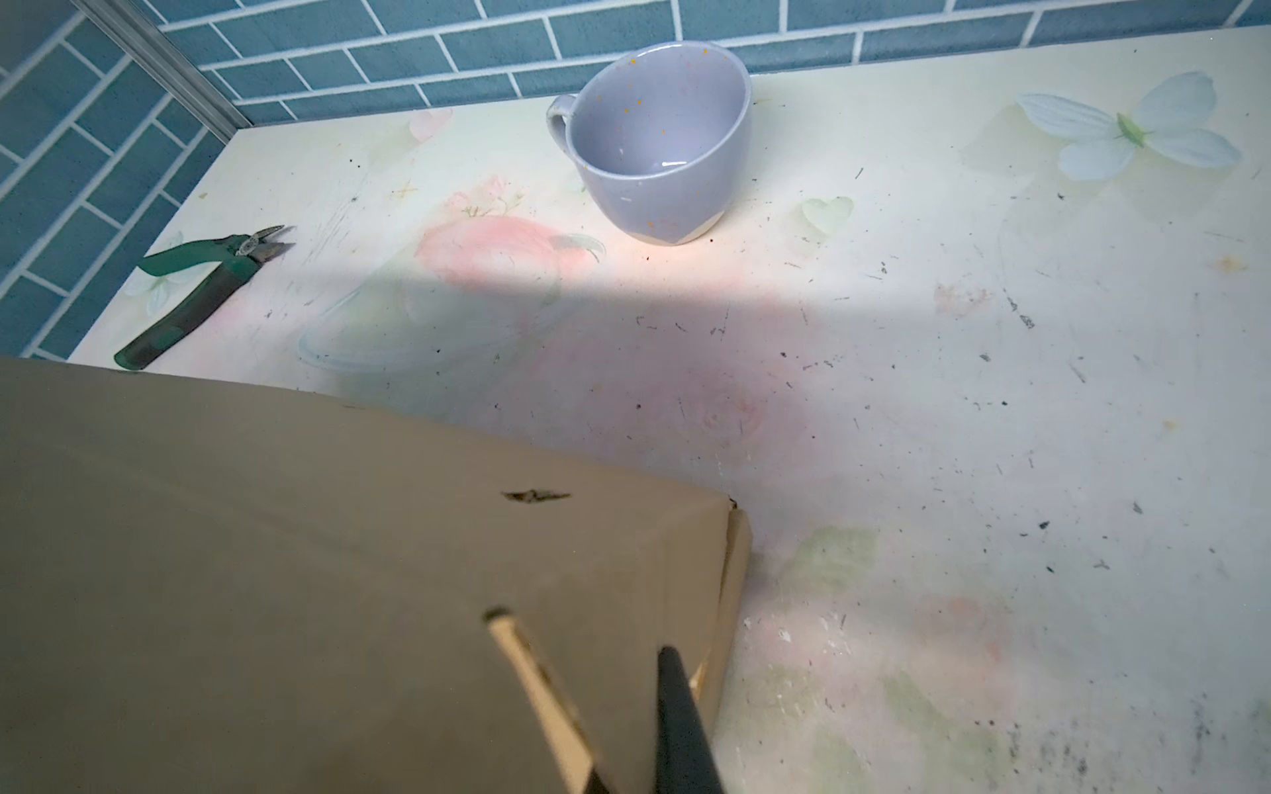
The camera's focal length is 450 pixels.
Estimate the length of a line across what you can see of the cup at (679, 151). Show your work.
Actual span ≈ 12.3 cm
Edge pixels: (621, 58), (720, 216)
Span in the image = √((720 - 621)² + (216 - 58)²) = 186 px
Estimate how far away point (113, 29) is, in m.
0.513
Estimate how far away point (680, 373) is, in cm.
29.4
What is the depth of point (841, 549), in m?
0.232
